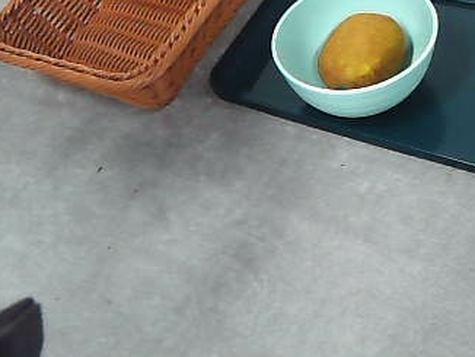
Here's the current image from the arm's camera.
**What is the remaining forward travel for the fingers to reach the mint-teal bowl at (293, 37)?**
0.402 metres

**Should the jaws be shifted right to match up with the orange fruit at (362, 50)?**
yes

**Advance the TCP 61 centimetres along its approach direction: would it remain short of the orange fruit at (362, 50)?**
no

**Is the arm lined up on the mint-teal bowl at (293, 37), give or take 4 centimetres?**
yes

